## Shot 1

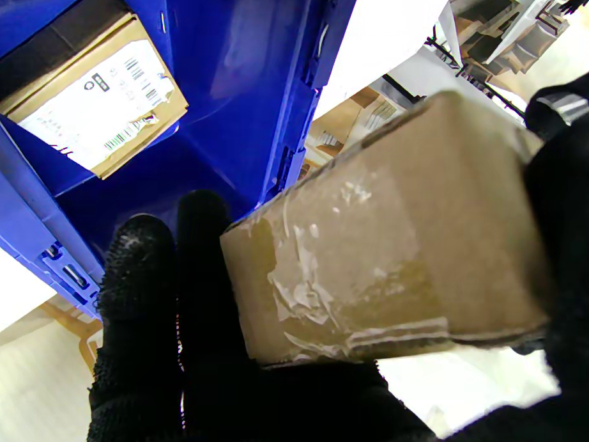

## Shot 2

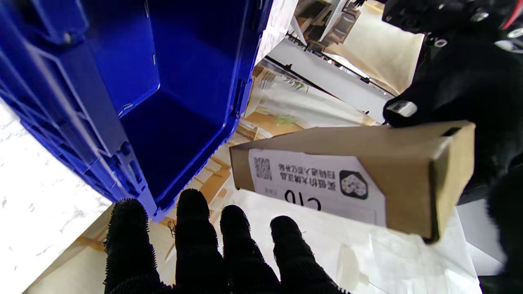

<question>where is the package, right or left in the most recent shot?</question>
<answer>right</answer>
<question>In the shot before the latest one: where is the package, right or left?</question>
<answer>left</answer>
